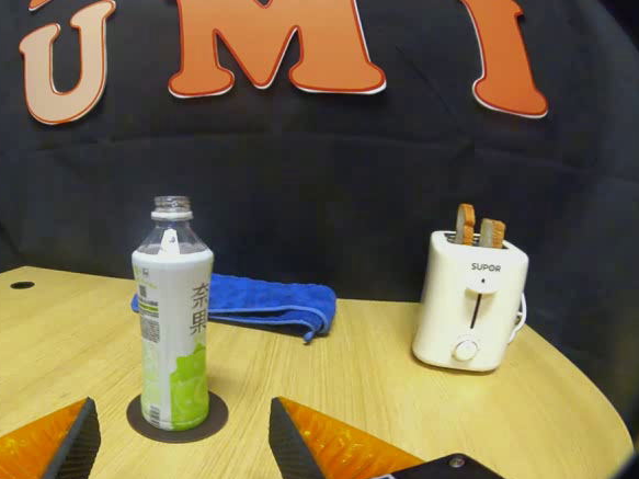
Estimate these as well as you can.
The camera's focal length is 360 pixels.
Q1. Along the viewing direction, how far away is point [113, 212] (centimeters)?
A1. 54.1

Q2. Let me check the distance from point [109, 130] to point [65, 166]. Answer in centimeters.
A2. 12.7

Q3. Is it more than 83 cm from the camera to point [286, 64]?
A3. nope

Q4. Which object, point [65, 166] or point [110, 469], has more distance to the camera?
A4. point [65, 166]

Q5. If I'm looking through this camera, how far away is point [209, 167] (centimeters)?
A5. 51.8

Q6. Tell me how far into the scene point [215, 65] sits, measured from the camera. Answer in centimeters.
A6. 46.9

